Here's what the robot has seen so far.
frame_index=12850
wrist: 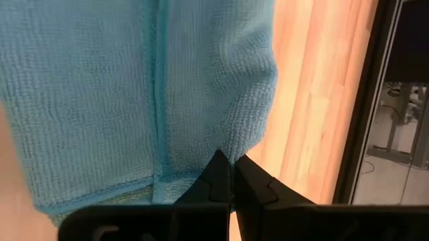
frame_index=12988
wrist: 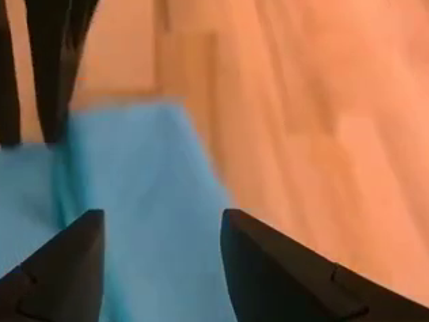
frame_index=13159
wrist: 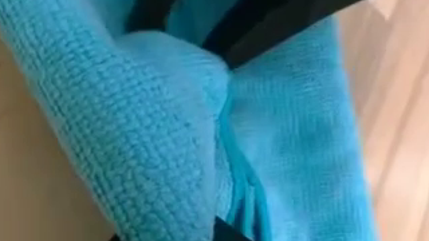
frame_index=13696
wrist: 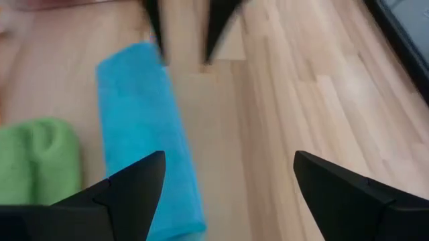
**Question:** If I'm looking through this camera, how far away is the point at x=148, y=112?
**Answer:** 21.3 cm

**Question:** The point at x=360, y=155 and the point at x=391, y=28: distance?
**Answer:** 25.1 cm

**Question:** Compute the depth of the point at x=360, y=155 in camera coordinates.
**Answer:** 24.5 cm

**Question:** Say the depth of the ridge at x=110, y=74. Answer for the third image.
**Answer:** 8.8 cm

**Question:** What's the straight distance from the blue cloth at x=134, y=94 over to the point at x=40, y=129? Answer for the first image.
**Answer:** 4.4 cm

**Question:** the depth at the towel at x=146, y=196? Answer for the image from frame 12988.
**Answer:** 20.7 cm

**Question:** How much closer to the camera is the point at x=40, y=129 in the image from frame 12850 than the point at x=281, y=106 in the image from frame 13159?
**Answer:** 6.9 cm

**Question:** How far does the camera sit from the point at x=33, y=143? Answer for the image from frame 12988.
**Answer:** 21.3 cm

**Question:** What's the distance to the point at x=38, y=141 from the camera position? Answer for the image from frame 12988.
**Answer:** 21.4 cm

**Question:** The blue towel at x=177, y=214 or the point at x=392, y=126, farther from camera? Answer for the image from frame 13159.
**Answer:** the point at x=392, y=126

